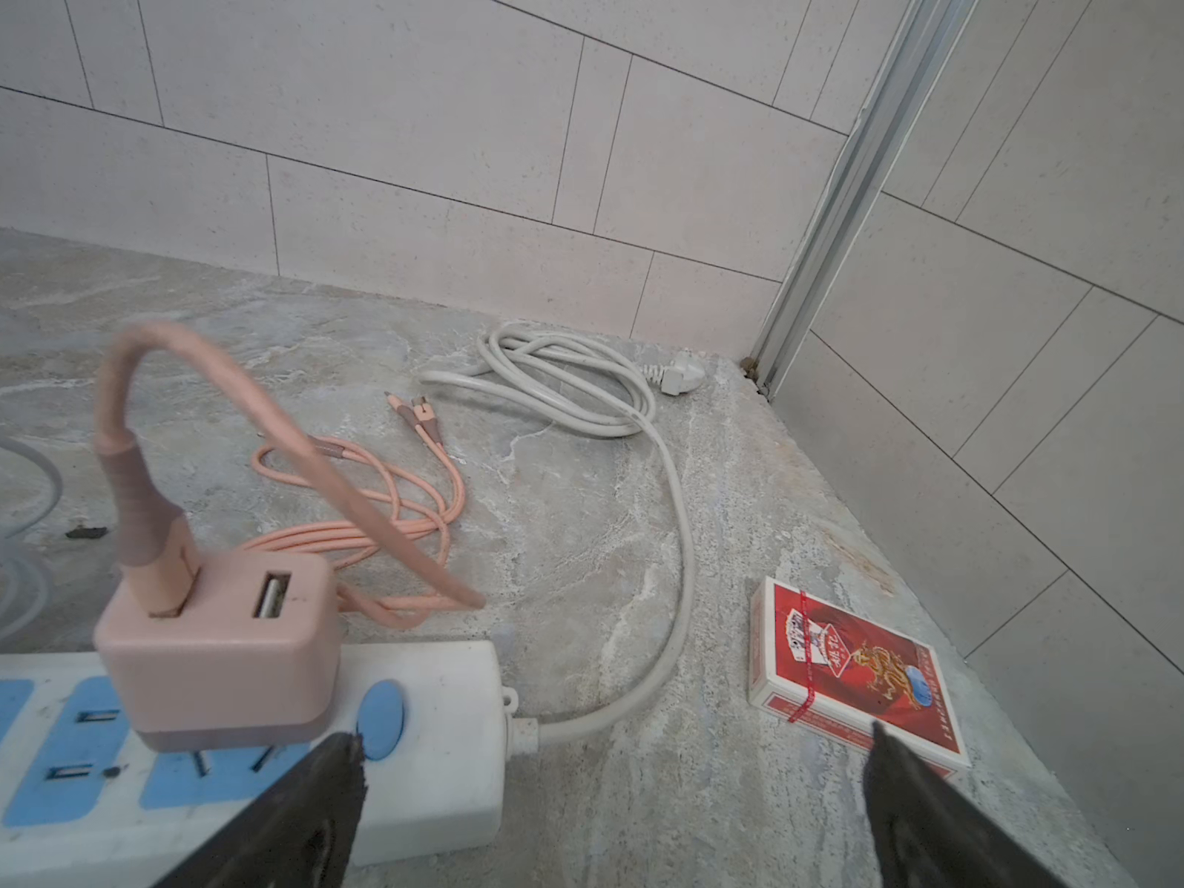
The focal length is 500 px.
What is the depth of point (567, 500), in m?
0.282
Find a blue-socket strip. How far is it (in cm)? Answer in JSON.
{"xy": [62, 783], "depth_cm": 11.7}
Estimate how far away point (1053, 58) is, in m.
0.322
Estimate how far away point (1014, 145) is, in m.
0.340
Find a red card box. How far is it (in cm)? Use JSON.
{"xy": [873, 669], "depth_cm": 22.6}
